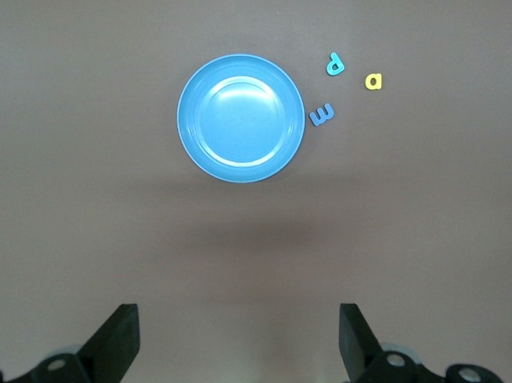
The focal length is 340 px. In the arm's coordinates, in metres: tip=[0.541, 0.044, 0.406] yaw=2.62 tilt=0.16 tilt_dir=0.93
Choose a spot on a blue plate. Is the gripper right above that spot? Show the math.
Blue plate: at (240, 110)
Going straight down, the gripper lands at: (259, 160)
Offset right in the image: about -0.030 m
Offset up in the image: about 0.080 m
Image right, in the arm's axes = (cos(yaw), sin(yaw)) = (cos(2.62), sin(2.62)) = (-0.867, 0.498)
Image up, in the arm's axes = (-sin(yaw), cos(yaw)) = (-0.498, -0.867)
Move = offset right * image right + offset up * image up = -0.030 * (-0.867, 0.498) + 0.080 * (-0.498, -0.867) = (-0.014, -0.084) m
Target = tip + move = (0.541, 0.044) + (-0.014, -0.084) = (0.527, -0.040) m
Distance to move = sqrt((-0.014)^2 + (-0.084)^2) = 0.085 m
Lined up (within 0.02 m)? 0.085 >= 0.02, so no
